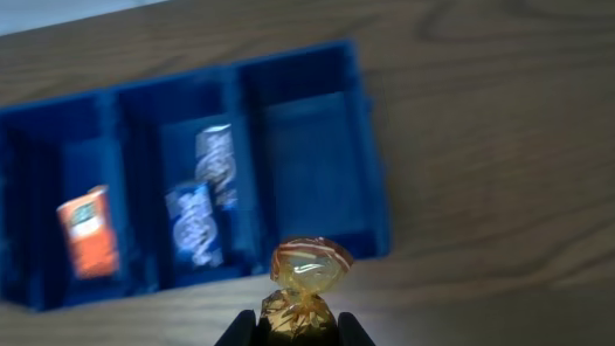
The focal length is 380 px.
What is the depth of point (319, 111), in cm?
36.9
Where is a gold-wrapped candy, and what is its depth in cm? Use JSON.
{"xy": [297, 326], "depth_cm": 8.5}
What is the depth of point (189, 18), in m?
0.399
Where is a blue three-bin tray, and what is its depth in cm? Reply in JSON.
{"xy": [108, 137], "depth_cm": 29.4}
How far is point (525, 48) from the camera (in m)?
0.370
